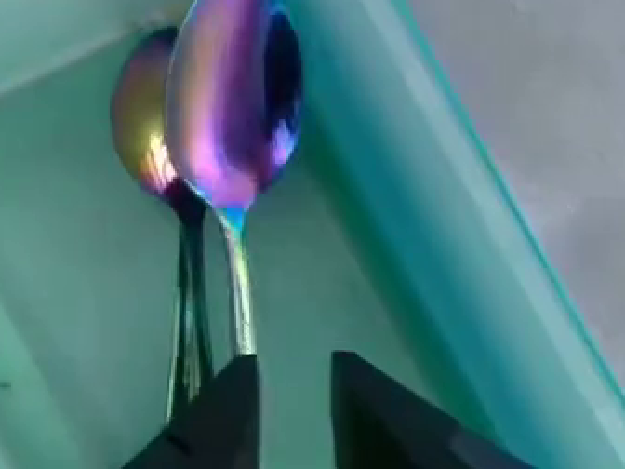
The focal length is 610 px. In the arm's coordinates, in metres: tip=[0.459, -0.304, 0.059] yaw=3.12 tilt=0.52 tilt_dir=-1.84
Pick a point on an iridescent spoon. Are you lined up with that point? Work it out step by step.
Iridescent spoon: pixel (233, 95)
Where the gripper would land: (245, 371)
Error right in the picture ≈ -0.009 m
Error up in the picture ≈ 0.063 m
Picture right, in the arm's axes = (cos(yaw), sin(yaw)) = (cos(3.12), sin(3.12)) = (-1.000, 0.022)
Picture up, in the arm's axes = (-sin(yaw), cos(yaw)) = (-0.022, -1.000)
Move = error right · picture right + error up · picture up = -0.009 · (-1.000, 0.022) + 0.063 · (-0.022, -1.000) = (0.008, -0.063) m
Goal = tip + move = (0.459, -0.304) + (0.008, -0.063) = (0.467, -0.367) m
Distance to move = √(0.008² + (-0.063)²) = 0.064 m
Lined up (within 0.02 m)? 0.064 ≥ 0.02, so no
